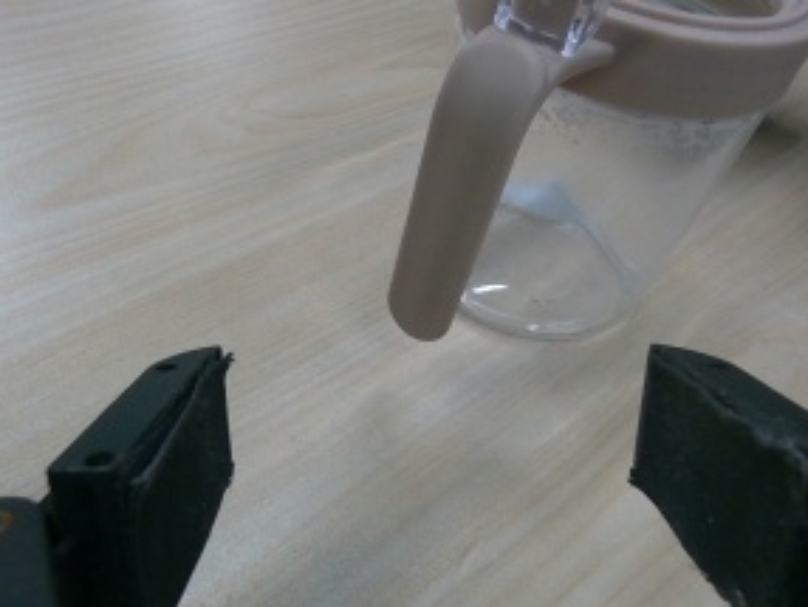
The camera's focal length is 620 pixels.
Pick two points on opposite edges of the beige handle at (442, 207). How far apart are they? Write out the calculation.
Physical size ≈ 6.2 cm
Edge pixels: (390, 295), (539, 46)
Size in the image = √((539 - 390)² + (295 - 46)²) = 290 px
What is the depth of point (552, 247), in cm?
15.8
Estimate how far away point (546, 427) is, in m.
0.165
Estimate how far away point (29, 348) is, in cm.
16.0
